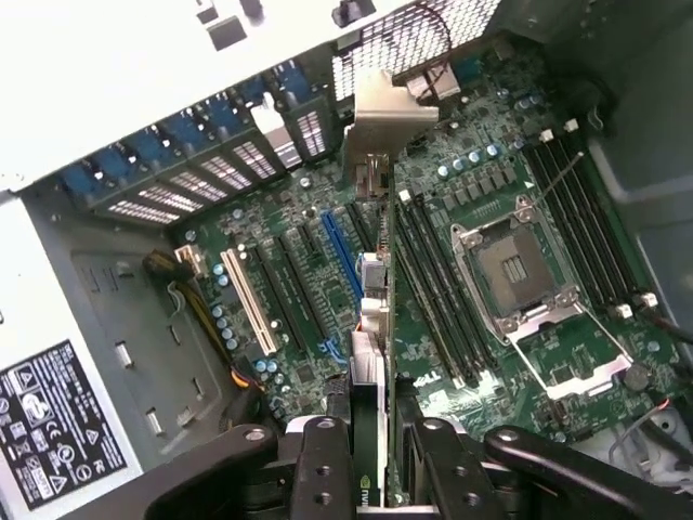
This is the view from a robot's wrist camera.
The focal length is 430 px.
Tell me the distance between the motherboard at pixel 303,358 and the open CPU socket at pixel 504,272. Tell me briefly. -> Best guess: 170mm.
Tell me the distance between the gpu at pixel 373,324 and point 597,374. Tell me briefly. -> Best guess: 215mm.
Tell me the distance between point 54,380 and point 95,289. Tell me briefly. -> Best guess: 49mm.
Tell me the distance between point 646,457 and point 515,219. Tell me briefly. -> Best guess: 224mm.
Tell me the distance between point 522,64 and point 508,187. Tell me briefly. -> Best guess: 99mm.
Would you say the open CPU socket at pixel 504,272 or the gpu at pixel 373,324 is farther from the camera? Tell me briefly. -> That's the open CPU socket.
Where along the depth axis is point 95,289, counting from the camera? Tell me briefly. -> 221mm, roughly.
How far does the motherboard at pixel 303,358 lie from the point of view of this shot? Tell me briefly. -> It's 336mm away.
